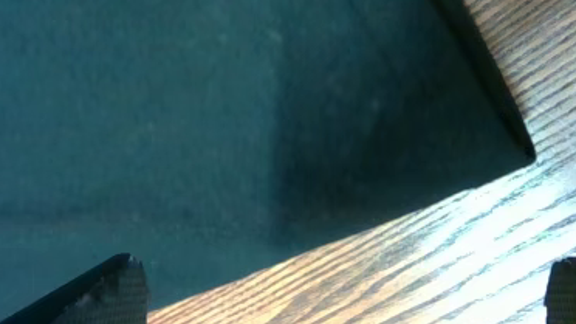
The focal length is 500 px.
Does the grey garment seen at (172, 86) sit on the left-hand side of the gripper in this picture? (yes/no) yes
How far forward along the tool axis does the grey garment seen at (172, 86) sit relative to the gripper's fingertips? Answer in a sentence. The fingertips would come level with the grey garment seen at (172, 86) after a forward move of 7.5 centimetres.
